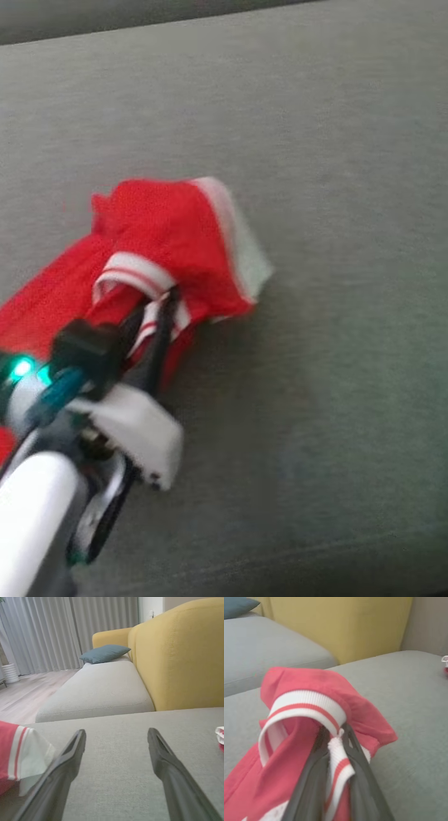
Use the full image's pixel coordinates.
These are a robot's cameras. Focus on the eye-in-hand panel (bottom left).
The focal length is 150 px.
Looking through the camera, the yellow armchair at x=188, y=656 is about 20 inches away.
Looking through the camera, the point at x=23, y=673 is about 158 inches away.
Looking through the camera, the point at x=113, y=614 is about 134 inches away.
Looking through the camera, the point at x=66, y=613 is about 134 inches away.
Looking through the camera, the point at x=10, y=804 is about 9 inches away.
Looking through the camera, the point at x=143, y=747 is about 13 inches away.
